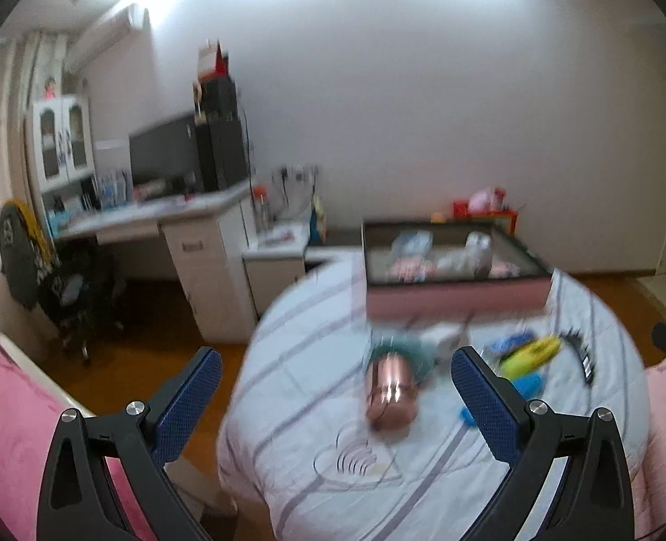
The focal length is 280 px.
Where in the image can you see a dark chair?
(67,296)

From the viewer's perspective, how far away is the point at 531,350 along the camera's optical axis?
9.53 inches

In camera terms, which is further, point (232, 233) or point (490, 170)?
point (490, 170)

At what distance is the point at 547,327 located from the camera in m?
0.285

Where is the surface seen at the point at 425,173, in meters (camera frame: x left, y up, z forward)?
(-0.500, 0.521, 1.368)

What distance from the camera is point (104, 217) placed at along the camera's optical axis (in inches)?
50.16

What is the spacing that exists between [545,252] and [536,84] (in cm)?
111.5

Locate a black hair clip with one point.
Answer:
(581, 353)

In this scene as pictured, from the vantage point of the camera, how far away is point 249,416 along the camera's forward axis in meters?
0.229

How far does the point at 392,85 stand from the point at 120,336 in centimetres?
216.0

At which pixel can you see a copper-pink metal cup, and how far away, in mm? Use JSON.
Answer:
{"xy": [390, 393], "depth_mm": 203}

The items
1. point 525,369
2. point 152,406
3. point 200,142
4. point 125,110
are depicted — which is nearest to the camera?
point 152,406

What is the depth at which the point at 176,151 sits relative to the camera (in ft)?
4.071

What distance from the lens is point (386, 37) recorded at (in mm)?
1034

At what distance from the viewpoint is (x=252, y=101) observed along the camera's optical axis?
1254 mm

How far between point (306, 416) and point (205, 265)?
105.3cm

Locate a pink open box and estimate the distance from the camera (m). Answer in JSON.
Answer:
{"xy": [458, 299], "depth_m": 0.328}

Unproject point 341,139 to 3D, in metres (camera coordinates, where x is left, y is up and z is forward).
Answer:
(-0.044, 0.681, 1.327)

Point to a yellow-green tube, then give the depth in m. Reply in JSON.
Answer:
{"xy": [532, 353], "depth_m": 0.239}

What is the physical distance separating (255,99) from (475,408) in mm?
1588

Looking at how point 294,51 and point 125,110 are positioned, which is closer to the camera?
point 294,51

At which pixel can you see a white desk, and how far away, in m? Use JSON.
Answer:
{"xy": [161, 225], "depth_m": 1.039}

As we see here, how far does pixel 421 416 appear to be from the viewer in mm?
213
